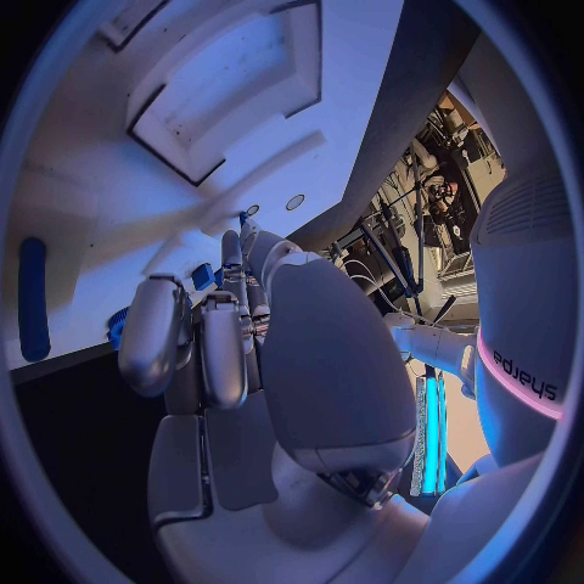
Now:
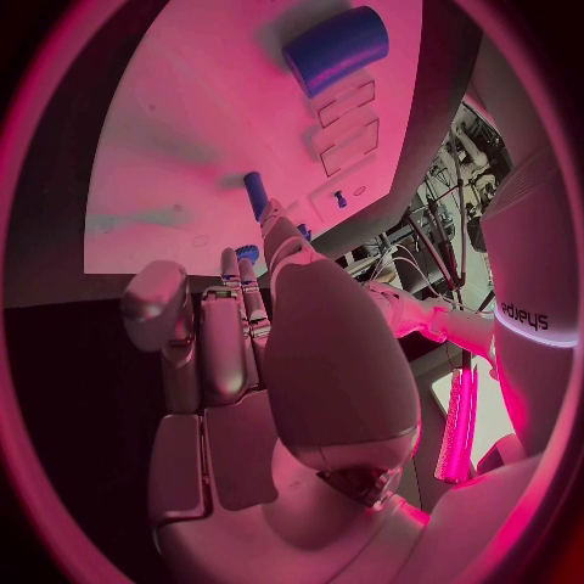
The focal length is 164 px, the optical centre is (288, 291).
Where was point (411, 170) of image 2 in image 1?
[373, 170]
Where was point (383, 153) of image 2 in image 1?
[337, 136]
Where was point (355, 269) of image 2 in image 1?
hidden
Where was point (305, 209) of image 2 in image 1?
[202, 244]
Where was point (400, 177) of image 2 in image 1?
[359, 179]
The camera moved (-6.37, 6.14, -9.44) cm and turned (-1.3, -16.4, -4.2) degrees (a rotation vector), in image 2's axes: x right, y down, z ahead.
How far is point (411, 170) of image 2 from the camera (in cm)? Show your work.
Match in image 1: (373, 170)
Lens distortion: too large to triangulate
Depth by eye ≈ 25.4 cm
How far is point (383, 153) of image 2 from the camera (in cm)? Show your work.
Match in image 1: (337, 136)
Lens distortion: too large to triangulate
Depth by eye ≈ 18.3 cm
